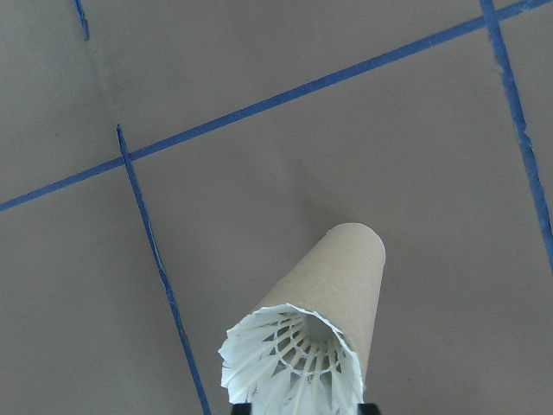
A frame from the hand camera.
Query: Camera-to-surface at (214,218) range?
Result: 0.457 meters
Query: Work out how far the surface at (515,143) is from the camera's viewpoint.
Result: 0.353 meters
Query: What's the depth to the surface at (100,130)?
Result: 0.488 meters
Query: how far away is the surface at (136,66) from the camera in this shot
Result: 0.460 meters
Query: Is it the case that the surface at (505,346) lies farther from the camera than the surface at (174,42)?
Result: nope
